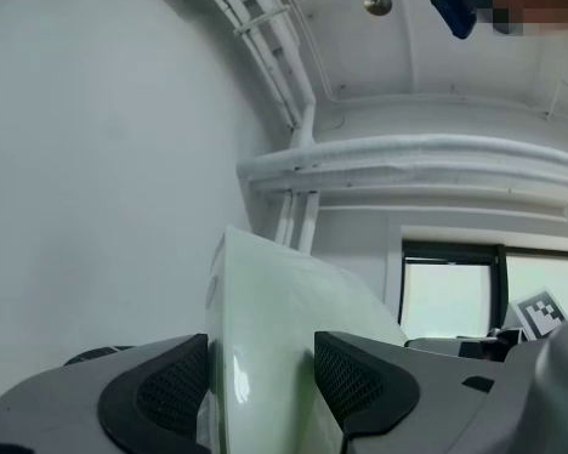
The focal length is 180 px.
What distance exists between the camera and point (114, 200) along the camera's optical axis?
580 millimetres

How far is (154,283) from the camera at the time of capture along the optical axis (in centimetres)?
73.9

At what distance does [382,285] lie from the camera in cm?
109.5

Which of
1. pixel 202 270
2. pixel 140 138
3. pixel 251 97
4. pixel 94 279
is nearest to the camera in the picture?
pixel 94 279

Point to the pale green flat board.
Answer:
(266,384)

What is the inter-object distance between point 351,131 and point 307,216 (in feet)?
2.998

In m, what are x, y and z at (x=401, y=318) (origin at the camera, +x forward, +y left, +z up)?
(1.235, -0.937, -0.686)

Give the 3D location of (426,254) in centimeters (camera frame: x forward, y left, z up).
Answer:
(128.8, -113.4, -18.9)

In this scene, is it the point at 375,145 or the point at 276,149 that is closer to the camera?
the point at 375,145

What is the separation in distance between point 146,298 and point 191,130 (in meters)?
0.956

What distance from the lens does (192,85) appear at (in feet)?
2.972

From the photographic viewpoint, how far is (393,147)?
0.897m

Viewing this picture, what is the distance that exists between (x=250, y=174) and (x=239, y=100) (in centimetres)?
65.0

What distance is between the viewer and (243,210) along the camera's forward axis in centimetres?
139.9

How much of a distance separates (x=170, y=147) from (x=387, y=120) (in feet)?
5.670

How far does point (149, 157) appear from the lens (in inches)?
28.30

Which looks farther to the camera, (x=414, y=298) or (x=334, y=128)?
(x=334, y=128)

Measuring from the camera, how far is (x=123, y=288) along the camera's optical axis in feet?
1.951
